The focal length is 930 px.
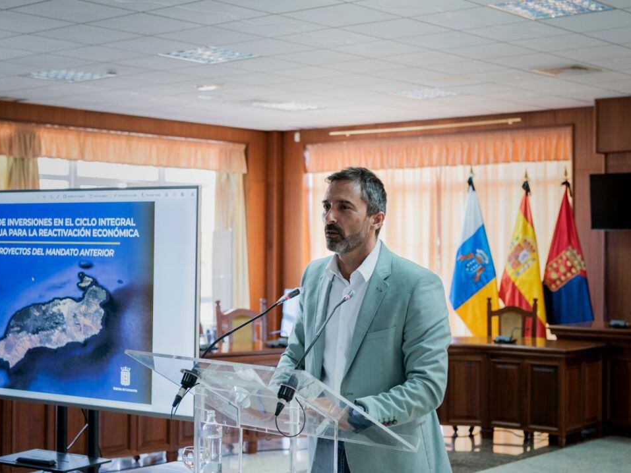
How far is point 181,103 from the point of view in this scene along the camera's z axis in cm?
1039

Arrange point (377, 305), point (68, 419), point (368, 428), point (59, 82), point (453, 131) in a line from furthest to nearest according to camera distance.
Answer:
point (453, 131), point (59, 82), point (68, 419), point (377, 305), point (368, 428)

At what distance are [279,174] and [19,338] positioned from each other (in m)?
9.82

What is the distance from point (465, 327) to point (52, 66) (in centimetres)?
578

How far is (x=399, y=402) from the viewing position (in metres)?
2.69

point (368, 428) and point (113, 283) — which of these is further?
point (113, 283)

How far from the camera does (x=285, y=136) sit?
13.2m

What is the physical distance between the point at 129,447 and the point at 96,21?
10.7ft

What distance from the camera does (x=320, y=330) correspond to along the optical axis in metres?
2.83

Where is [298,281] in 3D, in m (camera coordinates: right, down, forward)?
(-0.24, 0.64, 13.14)

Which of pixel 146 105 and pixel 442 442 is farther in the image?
pixel 146 105

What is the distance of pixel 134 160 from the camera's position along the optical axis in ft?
37.8

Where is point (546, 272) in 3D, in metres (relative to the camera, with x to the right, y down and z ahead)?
(2.54, 0.40, 10.19)

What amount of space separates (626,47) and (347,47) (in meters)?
2.18

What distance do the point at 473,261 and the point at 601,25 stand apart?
4417 mm

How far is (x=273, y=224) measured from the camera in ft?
43.4

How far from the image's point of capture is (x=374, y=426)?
239 cm

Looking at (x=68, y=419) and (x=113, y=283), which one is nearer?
(x=113, y=283)

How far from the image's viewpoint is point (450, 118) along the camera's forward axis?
37.5 feet

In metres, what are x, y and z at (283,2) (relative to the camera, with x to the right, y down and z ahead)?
(-0.21, -1.49, 5.89)

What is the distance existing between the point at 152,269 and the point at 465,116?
845cm

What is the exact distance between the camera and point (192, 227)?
10.9 feet

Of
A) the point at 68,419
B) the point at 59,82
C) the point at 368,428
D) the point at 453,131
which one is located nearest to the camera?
the point at 368,428
